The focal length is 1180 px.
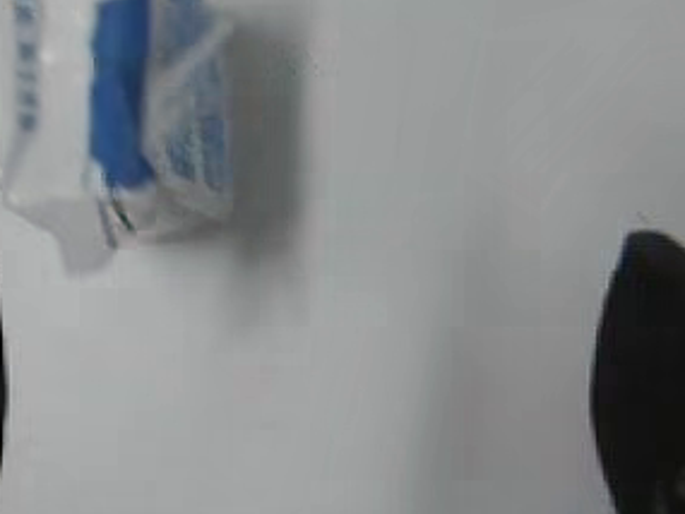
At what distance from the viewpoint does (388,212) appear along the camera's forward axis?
0.937 feet

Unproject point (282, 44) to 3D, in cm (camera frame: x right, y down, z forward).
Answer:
(-1.5, -5.2, 28.6)

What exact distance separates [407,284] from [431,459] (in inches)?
1.61

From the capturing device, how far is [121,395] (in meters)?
0.29

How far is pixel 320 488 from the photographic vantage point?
28.8 cm

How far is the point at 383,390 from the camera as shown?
0.941 ft

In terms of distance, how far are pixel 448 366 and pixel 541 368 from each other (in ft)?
0.07

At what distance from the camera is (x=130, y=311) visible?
0.943 feet

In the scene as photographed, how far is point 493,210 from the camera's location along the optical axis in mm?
285

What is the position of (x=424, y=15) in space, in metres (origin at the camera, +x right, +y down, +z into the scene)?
(0.020, -0.059, 0.286)

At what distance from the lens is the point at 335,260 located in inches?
11.24

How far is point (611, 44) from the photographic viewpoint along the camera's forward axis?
284 mm

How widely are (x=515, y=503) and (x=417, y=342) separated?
0.140ft

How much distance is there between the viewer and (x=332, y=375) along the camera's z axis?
0.941ft

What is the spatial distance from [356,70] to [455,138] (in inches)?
1.15

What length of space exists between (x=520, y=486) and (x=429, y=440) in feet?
0.08

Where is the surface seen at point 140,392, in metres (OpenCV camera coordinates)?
(-0.048, 0.032, 0.288)
